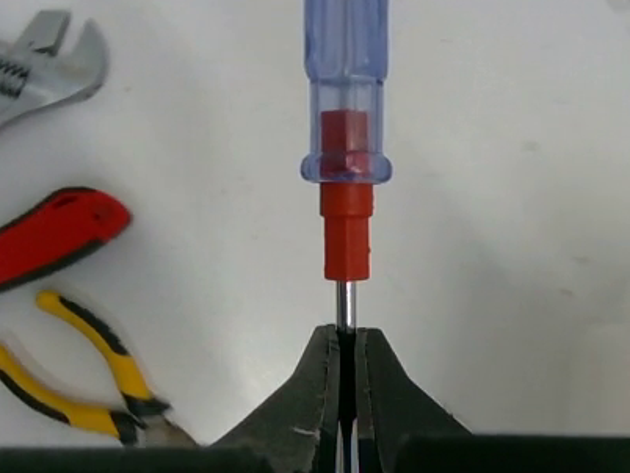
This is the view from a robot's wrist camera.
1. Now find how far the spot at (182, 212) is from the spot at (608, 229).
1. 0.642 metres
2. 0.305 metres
2
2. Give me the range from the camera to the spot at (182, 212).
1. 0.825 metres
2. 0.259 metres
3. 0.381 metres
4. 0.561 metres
3
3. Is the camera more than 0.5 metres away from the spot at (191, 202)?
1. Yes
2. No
2
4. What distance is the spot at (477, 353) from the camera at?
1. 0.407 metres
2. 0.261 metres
1
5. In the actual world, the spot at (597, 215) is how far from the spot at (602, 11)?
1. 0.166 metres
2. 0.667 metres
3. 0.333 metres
1
